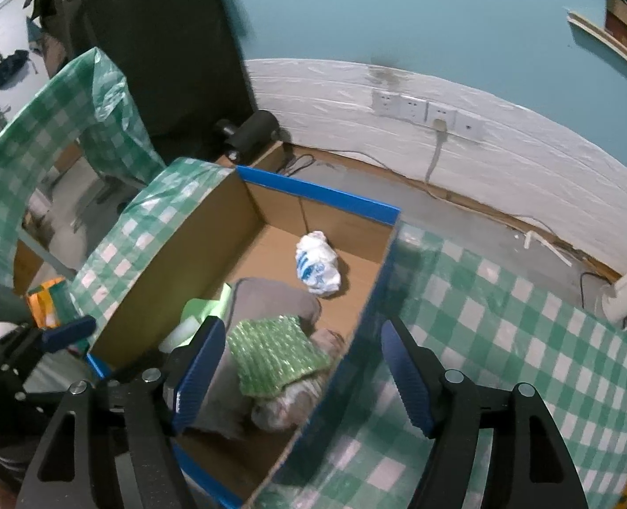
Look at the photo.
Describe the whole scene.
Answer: An open cardboard box holding a grey soft item, green bubbly plastic and some crumpled wads sits on a green and white checked cloth. Black gripper parts with blue pads reach in from the bottom of the view. Behind are a wall that is blue above and white below, a row of power sockets and some loose cables.
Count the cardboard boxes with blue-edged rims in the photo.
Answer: There is one cardboard box with a blue-edged rim.
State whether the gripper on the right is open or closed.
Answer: Open
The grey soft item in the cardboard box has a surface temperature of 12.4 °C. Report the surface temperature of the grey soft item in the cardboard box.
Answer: The grey soft item has a surface temperature of 12.4 °C.
Which lies at the greater depth: the bubble wrap at column 275, row 355 or point column 138, row 151?
Answer: point column 138, row 151
